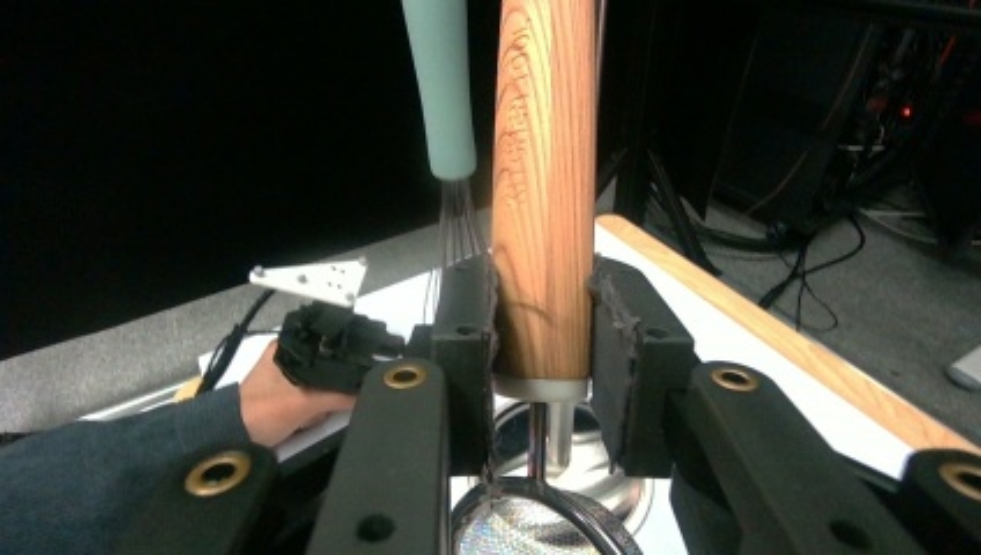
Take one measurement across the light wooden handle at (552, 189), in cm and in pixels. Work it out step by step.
Real size: about 2.2 cm
Edge pixels: (493, 188), (593, 190)
Apparent size = sqrt((593 - 493)^2 + (190 - 188)^2) = 100 px
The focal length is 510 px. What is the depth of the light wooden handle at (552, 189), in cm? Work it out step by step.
Depth = focal length * real size / apparent size = 510 * 2.2 / 100 = 11.2 cm
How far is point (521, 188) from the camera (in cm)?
10.4
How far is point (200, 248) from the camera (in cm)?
125.4
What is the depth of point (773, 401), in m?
0.066
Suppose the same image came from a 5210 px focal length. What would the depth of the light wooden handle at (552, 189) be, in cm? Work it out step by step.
Depth = focal length * real size / apparent size = 5210 * 2.2 / 100 = 114.6 cm
